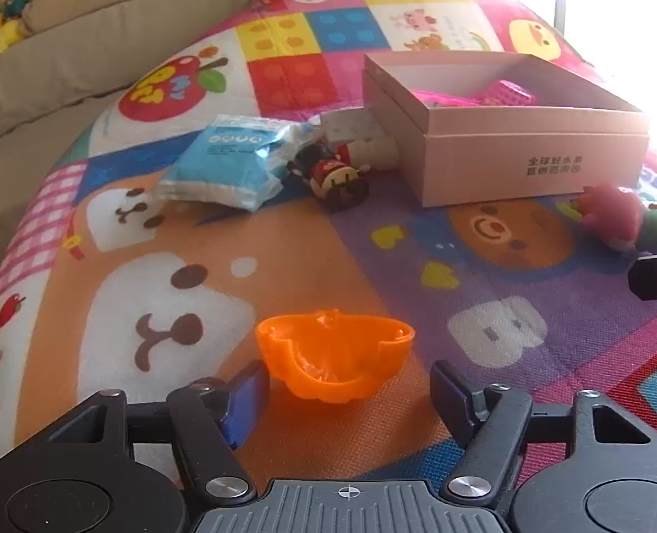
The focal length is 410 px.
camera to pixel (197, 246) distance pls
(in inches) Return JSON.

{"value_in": 10.2}

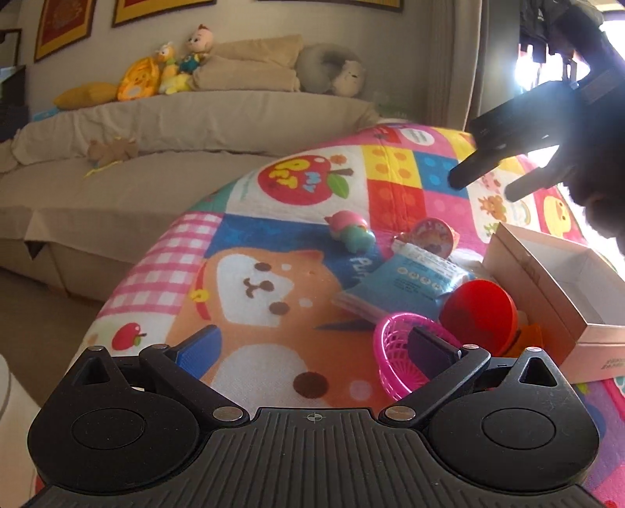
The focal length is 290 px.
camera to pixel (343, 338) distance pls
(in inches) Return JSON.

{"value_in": 8.7}

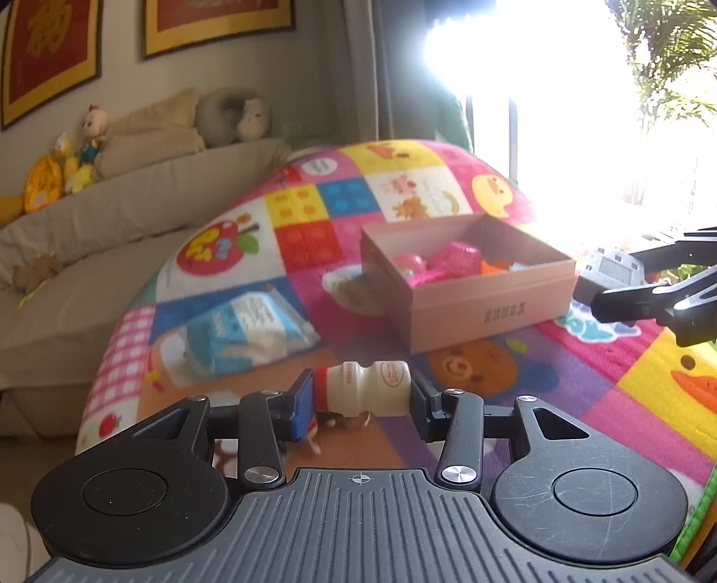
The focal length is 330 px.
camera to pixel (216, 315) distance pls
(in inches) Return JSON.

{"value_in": 12.3}

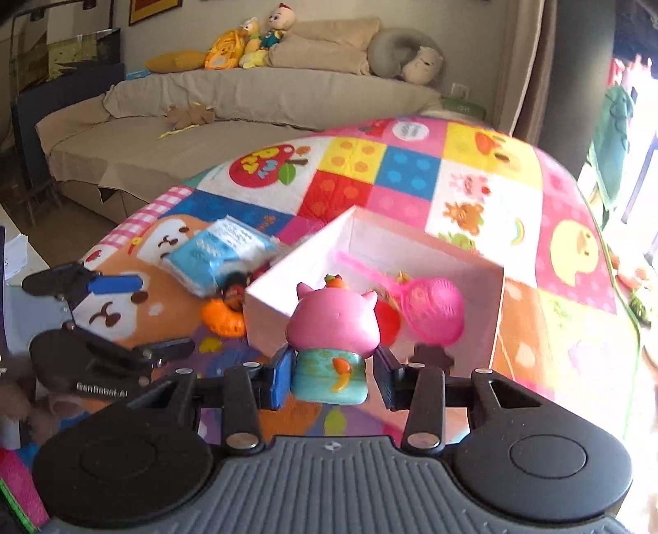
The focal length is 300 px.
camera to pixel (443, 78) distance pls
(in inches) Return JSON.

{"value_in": 42.4}

